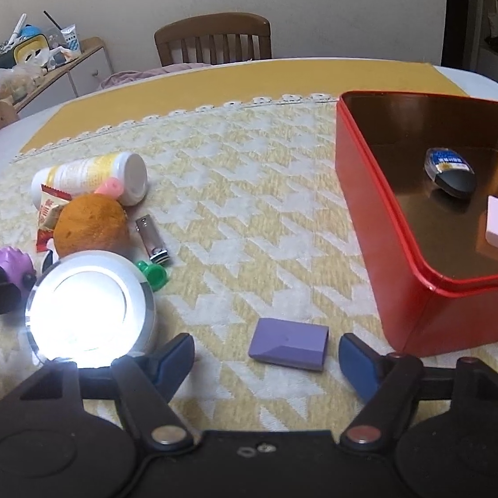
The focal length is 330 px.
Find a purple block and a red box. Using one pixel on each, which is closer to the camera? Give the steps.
Purple block: pixel (285, 343), depth ≈ 15.6 cm
Red box: pixel (430, 311), depth ≈ 12.3 cm
Compare the depths: 12.3 < 15.6
Answer: red box
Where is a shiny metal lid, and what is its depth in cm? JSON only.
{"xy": [91, 307], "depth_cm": 15.2}
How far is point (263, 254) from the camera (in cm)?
21.2
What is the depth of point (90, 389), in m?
0.079
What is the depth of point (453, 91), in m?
0.370
